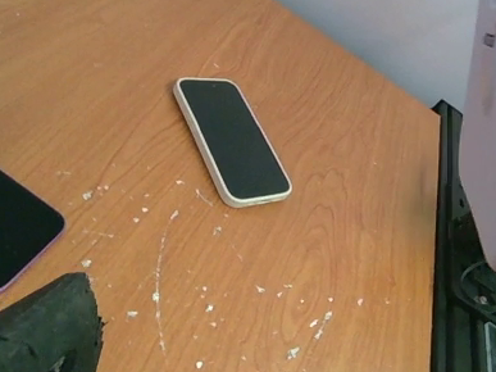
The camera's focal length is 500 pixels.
Keeping the gripper fixed, which way in the image must the phone at (249, 176) be moved to line up with it: left or right?
1. left
2. right
-> 2
Hey, if I nudge the gripper 20cm forward, are the fingertips going to end up short of the phone at (249, 176)?
1. No
2. Yes
-> 2
